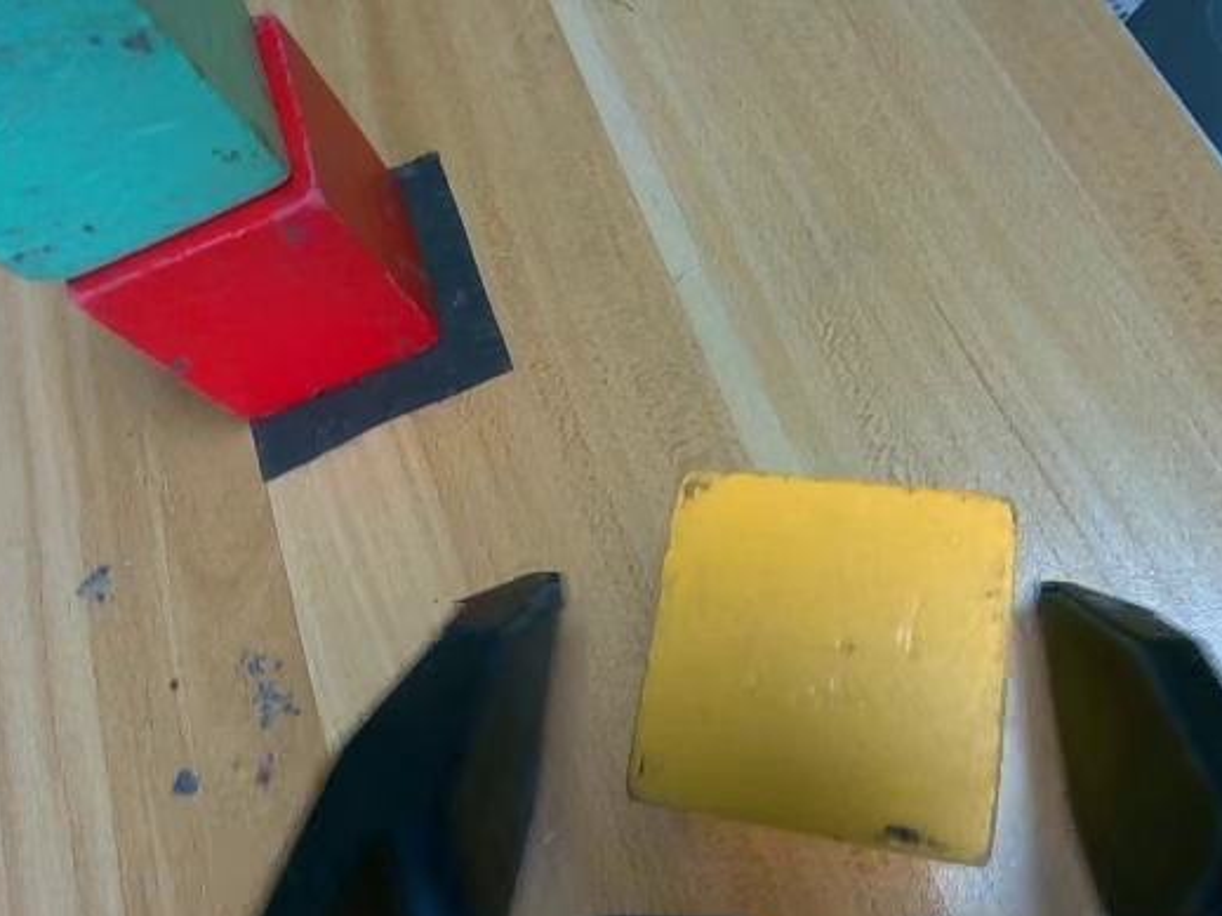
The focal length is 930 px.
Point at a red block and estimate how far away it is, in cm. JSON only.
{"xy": [297, 293], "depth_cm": 14.4}
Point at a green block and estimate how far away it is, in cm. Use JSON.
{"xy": [130, 111], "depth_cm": 11.3}
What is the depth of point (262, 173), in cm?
12.6
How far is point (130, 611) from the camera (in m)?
0.160
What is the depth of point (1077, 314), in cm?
14.6
